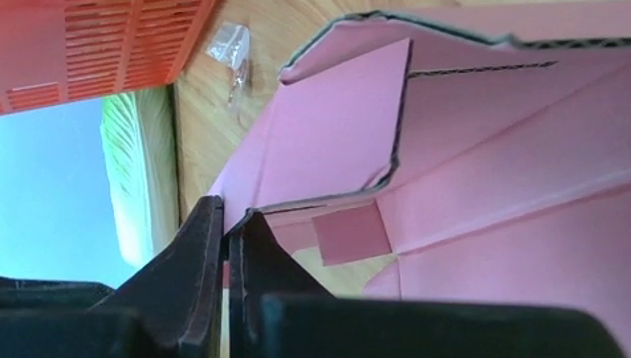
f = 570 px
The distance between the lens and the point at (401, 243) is 21.9 cm.
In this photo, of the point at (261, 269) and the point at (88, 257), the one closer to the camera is the point at (261, 269).
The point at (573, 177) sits 14.8 cm from the camera.
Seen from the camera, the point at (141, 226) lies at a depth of 58.8 cm.
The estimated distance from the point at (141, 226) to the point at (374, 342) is 58.7 cm.
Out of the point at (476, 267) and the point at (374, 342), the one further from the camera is the point at (476, 267).
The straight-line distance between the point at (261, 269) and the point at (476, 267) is 10.7 cm.
